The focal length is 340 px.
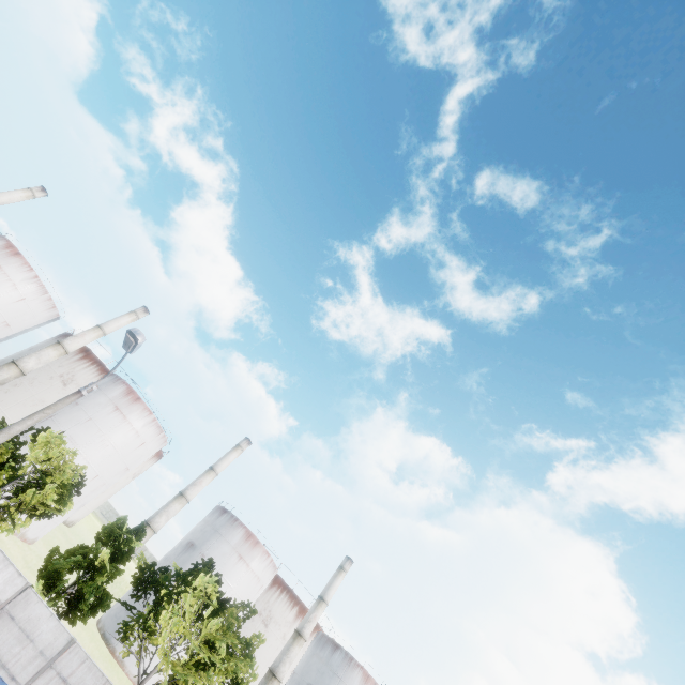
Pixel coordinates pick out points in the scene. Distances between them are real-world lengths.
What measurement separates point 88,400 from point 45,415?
42116 mm

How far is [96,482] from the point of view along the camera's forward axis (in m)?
42.4

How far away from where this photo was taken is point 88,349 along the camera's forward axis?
260 ft

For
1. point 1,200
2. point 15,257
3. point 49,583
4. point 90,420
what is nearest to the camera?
point 49,583

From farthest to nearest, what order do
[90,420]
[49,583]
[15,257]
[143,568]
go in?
[15,257]
[90,420]
[143,568]
[49,583]

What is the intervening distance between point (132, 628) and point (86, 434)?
98.7 ft

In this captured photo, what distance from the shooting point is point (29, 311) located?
154 ft

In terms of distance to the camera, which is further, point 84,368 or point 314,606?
point 84,368

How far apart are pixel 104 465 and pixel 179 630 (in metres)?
30.6

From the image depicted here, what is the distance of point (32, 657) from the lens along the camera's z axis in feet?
45.7

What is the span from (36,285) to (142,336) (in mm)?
51958

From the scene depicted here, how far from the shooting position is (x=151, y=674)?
18812 mm

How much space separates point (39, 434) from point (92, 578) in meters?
8.68

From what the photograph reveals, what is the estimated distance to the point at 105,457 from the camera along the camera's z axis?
42.5m

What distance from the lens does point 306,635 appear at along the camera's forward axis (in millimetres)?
45219

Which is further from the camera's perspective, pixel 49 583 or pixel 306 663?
pixel 306 663

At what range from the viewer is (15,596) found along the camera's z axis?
14398mm

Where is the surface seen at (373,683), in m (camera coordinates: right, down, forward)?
(4.12, 46.03, 46.25)

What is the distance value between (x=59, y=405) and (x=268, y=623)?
8679 cm

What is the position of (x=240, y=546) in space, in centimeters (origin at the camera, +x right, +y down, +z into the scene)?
(-1344, 2681, 4503)

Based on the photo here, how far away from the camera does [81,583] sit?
1870 centimetres

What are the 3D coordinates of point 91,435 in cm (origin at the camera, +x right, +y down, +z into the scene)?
(-3057, 1128, 4172)
